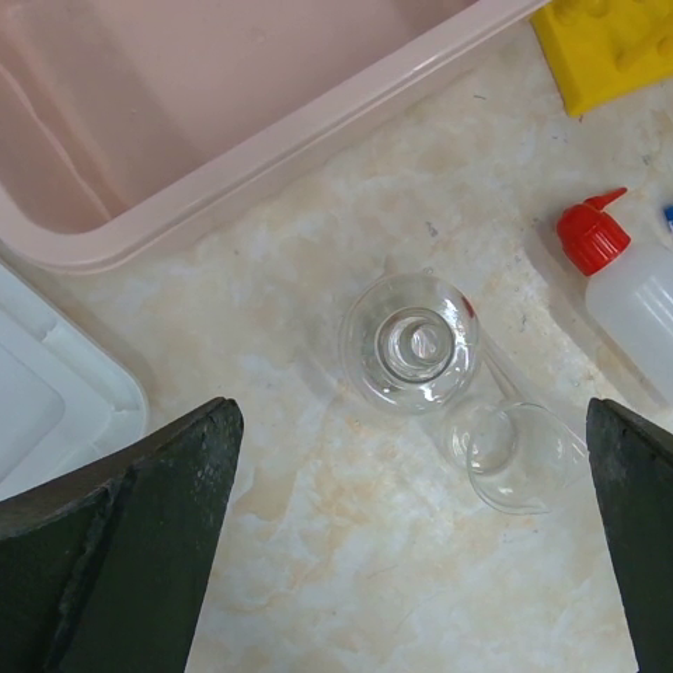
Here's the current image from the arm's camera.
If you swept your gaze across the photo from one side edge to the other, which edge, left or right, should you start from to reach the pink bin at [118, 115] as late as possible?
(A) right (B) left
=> (A)
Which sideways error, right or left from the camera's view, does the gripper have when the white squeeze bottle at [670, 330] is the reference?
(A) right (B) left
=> (B)
